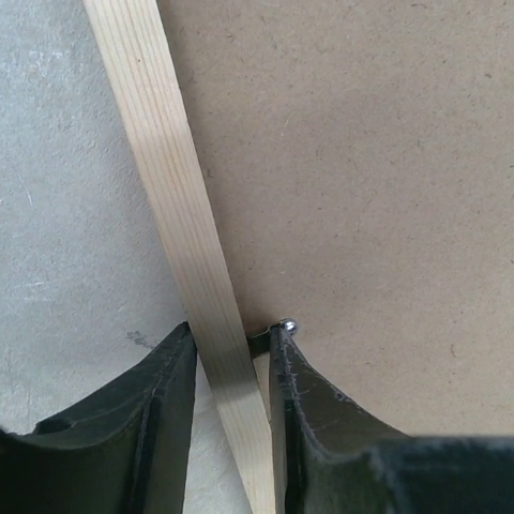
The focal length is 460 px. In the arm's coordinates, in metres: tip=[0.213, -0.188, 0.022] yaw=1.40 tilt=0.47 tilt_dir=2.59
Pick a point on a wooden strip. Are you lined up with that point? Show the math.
Wooden strip: pixel (126, 26)
Going straight down, the gripper lands at: (234, 336)
Error right in the picture: about -0.025 m
Error up in the picture: about 0.089 m
Picture right, in the arm's axes = (cos(yaw), sin(yaw)) = (cos(1.40), sin(1.40)) = (0.170, 0.985)
Picture up, in the arm's axes = (-sin(yaw), cos(yaw)) = (-0.985, 0.170)
Move = error right * picture right + error up * picture up = -0.025 * (0.170, 0.985) + 0.089 * (-0.985, 0.170) = (-0.092, -0.009) m
Goal = tip + move = (0.213, -0.188) + (-0.092, -0.009) = (0.121, -0.197) m
Distance to move = sqrt((-0.092)^2 + (-0.009)^2) = 0.092 m
Lined up (within 0.02 m)? 0.092 >= 0.02, so no
